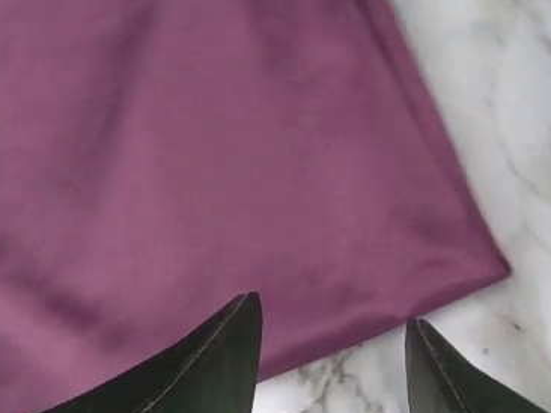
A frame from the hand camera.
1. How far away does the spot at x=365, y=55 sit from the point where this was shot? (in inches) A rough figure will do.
Roughly 8 inches.
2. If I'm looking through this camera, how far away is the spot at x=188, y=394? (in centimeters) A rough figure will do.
9 centimeters.
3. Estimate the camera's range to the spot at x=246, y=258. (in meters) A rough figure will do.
It's 0.24 meters away.
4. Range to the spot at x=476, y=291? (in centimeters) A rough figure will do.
Maybe 20 centimeters.
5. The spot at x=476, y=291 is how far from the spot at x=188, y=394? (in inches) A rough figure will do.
That's roughly 5 inches.
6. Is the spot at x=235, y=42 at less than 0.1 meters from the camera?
No
